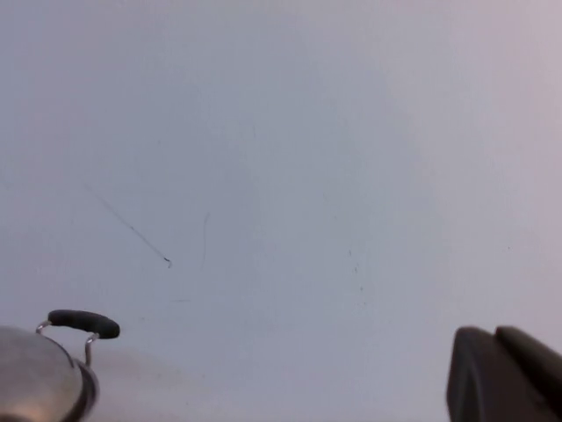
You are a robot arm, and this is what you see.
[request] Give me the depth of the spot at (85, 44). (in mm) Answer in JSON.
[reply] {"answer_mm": 542}
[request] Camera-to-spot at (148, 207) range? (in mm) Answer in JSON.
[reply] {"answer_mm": 571}
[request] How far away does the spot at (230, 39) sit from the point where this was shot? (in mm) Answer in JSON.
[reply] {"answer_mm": 559}
